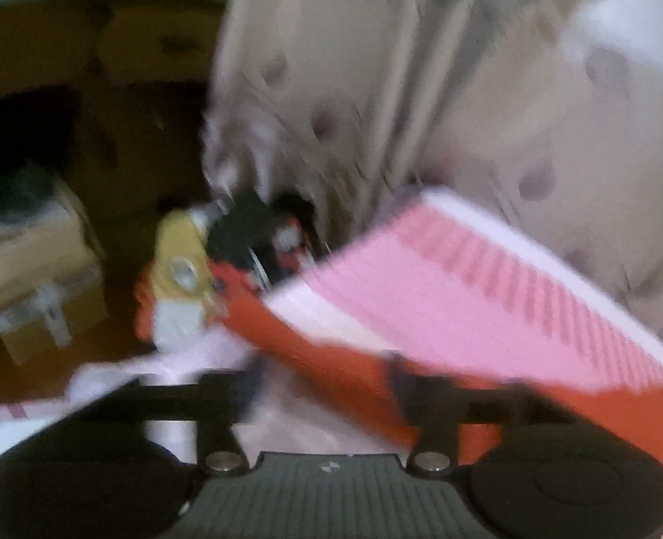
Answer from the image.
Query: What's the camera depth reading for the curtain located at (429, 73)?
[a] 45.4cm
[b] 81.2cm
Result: a
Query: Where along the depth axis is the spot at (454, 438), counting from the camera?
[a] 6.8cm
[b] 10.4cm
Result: a
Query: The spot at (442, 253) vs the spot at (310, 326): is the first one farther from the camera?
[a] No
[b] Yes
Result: b
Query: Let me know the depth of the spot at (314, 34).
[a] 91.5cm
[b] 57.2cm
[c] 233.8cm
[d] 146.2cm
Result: b
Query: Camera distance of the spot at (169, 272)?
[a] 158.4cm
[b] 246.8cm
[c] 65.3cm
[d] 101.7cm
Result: c
